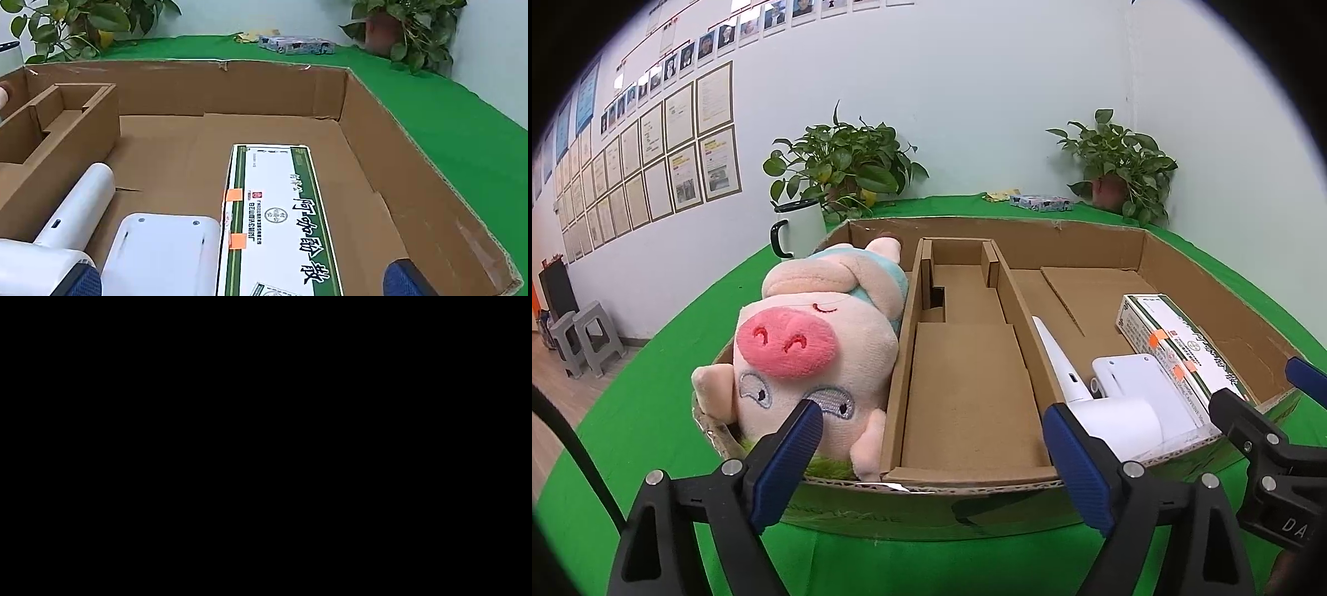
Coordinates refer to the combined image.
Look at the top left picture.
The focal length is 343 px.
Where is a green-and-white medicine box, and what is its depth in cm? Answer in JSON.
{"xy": [279, 236], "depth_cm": 18.5}
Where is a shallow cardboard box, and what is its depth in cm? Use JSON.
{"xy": [451, 224], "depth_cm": 17.3}
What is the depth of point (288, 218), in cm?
19.8
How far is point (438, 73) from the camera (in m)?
0.85
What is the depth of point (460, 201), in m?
0.17
